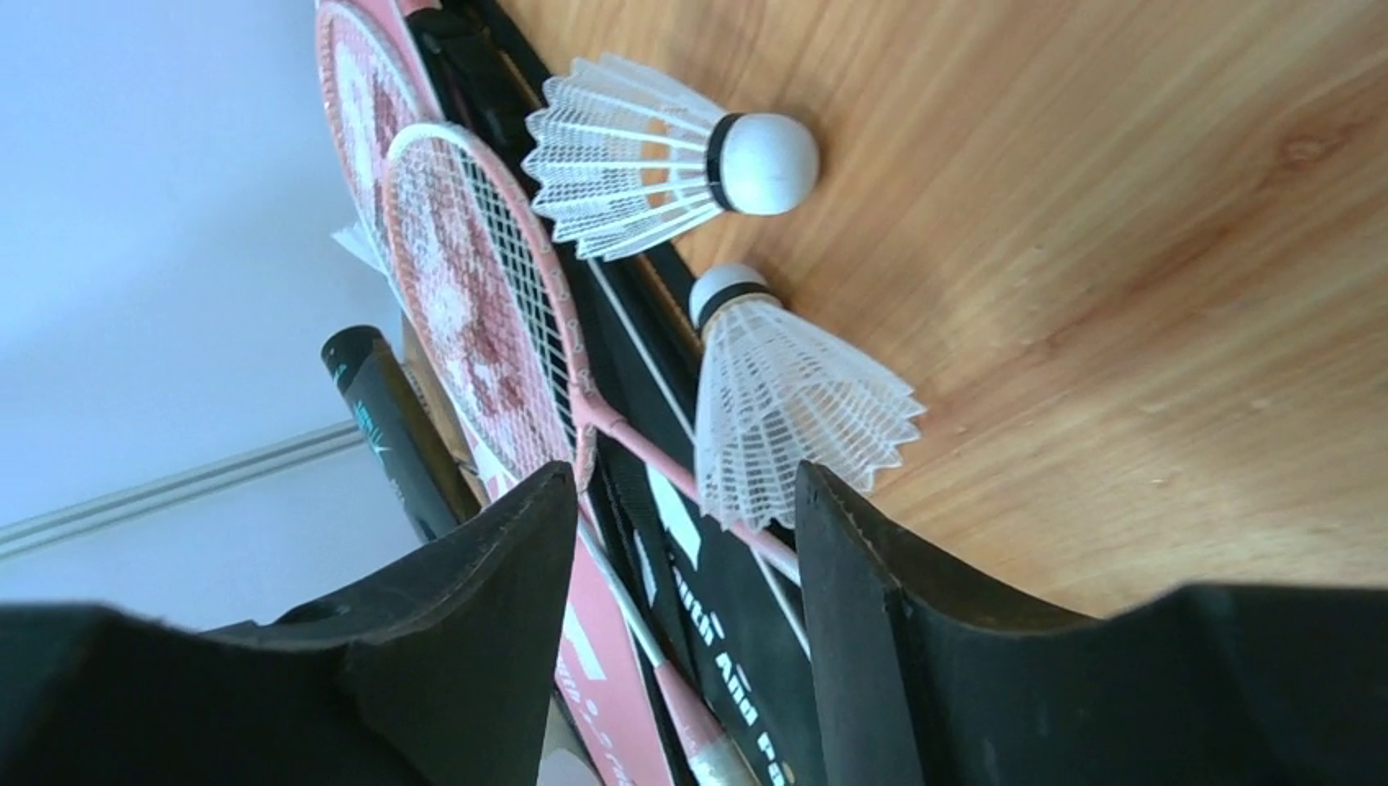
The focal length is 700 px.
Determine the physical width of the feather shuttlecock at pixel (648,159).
5.0cm.

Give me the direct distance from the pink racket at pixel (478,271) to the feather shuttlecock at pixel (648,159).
18.3cm.

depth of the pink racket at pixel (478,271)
35.2cm.

